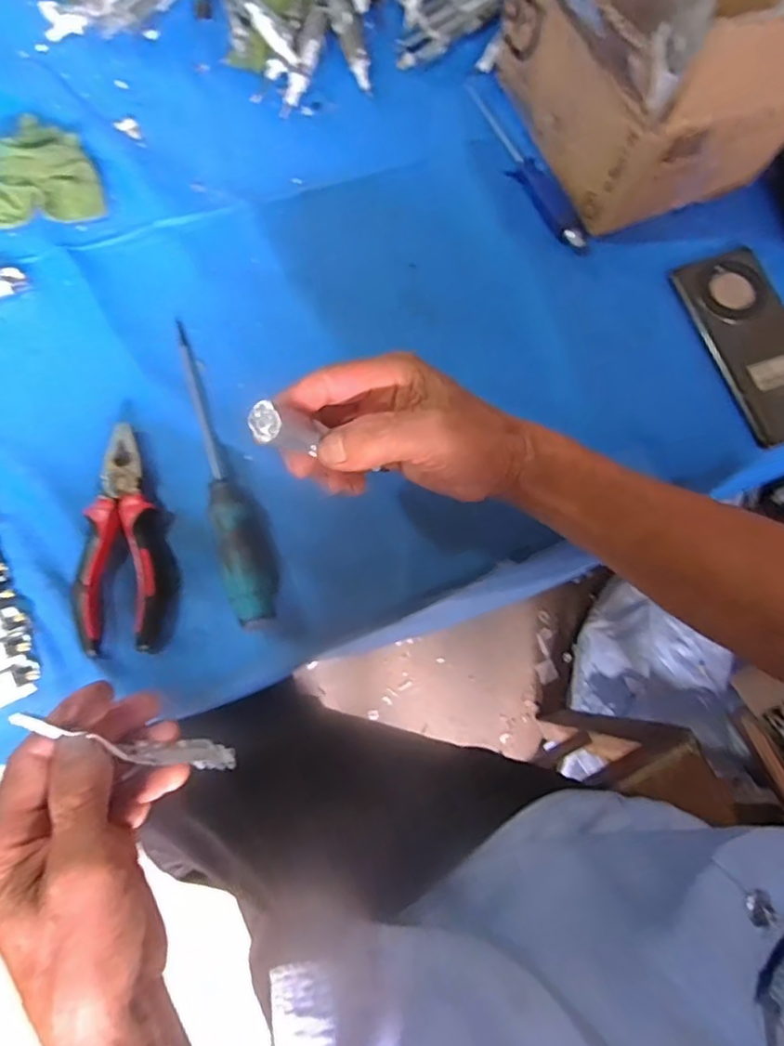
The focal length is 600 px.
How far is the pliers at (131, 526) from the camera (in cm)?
41.4
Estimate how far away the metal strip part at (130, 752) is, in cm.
30.7
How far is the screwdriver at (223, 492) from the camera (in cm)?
42.5
